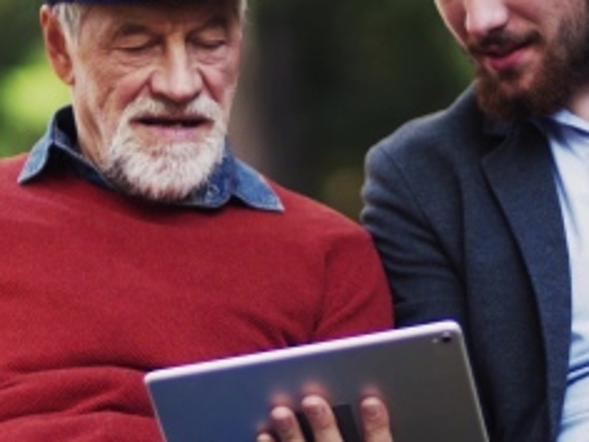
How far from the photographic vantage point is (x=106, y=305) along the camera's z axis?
388 cm

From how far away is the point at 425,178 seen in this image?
165 inches

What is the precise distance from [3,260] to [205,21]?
1.72 feet

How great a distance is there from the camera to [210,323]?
3905 mm

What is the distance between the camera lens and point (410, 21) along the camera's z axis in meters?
14.7

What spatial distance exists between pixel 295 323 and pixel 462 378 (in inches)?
27.0

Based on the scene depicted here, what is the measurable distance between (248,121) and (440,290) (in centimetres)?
883

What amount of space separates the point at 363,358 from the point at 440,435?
232 mm

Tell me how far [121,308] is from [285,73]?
10363 millimetres

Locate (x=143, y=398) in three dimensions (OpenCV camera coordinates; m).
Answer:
(-0.25, 0.29, 3.84)

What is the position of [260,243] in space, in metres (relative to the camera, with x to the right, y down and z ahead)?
(-0.06, 0.04, 4.02)

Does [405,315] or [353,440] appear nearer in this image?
[353,440]

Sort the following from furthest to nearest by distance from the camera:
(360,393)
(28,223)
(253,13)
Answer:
(253,13) → (28,223) → (360,393)

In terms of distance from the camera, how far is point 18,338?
386cm

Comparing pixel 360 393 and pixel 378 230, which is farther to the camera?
pixel 378 230

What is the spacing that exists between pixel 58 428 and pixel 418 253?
0.74 metres

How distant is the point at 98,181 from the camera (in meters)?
4.06

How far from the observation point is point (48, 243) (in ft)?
12.9

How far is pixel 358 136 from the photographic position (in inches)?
599

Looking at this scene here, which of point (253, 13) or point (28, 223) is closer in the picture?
point (28, 223)

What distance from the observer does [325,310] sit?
401 cm

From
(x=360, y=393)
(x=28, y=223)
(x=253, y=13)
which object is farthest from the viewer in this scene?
(x=253, y=13)

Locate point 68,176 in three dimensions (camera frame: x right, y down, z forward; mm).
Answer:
(-391, -78, 4090)
